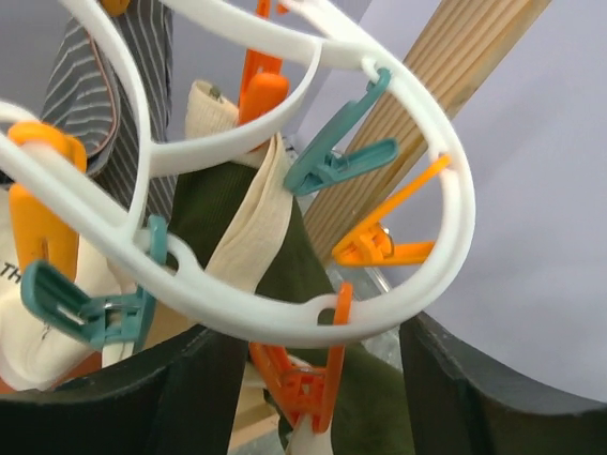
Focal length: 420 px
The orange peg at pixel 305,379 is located 2.5 cm from the end effector's fingertips.
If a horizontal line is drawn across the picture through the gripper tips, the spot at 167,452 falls below it.
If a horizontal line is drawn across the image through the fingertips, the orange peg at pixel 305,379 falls below it.
